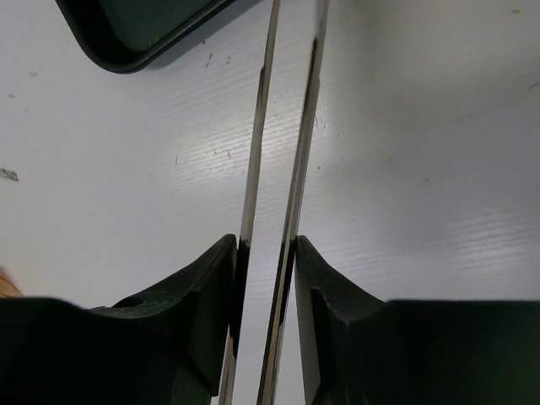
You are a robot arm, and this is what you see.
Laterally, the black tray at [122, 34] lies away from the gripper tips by 10.9 centimetres left.
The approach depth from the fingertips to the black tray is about 16.5 centimetres.
